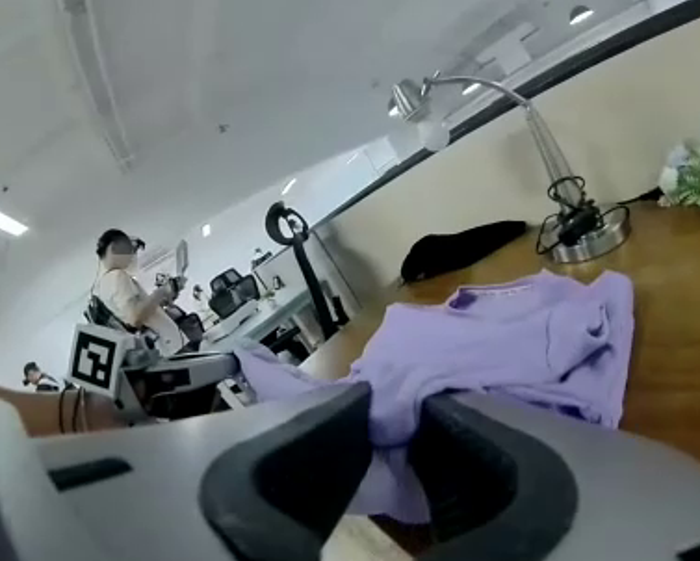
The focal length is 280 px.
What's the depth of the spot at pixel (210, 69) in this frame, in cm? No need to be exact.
275

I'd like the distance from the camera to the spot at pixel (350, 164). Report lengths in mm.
5483

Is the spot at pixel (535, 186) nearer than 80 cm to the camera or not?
Yes.

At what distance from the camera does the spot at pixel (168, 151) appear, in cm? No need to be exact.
351

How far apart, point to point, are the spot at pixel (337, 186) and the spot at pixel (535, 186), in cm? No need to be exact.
532

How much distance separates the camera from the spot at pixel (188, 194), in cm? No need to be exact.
395

